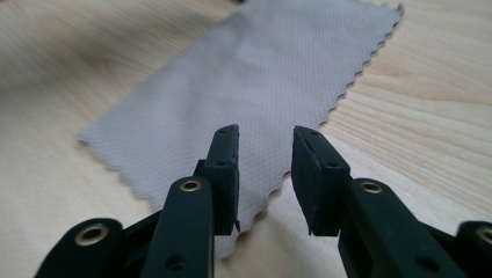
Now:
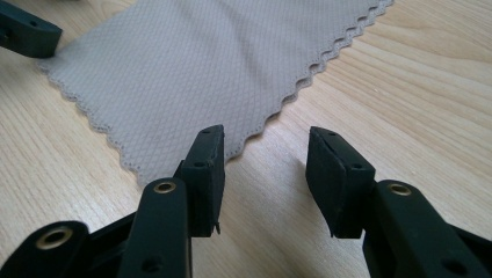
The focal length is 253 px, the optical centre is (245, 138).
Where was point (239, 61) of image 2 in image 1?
[251, 121]
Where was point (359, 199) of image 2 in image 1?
on the gripper
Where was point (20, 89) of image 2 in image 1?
[65, 162]
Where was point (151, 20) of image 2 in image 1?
[170, 88]
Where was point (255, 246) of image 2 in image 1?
out of view
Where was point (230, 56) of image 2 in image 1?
[242, 116]
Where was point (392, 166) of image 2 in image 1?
hidden
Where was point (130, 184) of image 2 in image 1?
hidden
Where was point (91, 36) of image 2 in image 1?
[120, 108]
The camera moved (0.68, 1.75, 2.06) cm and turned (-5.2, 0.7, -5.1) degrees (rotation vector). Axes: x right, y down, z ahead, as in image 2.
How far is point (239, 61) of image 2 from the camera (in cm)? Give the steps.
Same point in image 1: (251, 121)
Lens distortion: small
With the camera's turn undone = (251, 121) rotated by (5.2, -0.7, 5.1) degrees = (250, 98)
Parallax in y = 98 - 61 = 37 px
Pixels from centre = 98 - 138 = -40 px
Depth = (focal length × move down - pixels from centre × move ahead) / parallax = (253 × 1.75 - (-40) × 2.06) / 37 = (442.75 - (-82.4)) / 37 = 525.15 / 37 = 14.2 cm
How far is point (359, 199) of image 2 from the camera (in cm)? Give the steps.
Same point in image 1: it moves with the camera, so can't triangulate
Estimated depth ≈ 6.9 cm
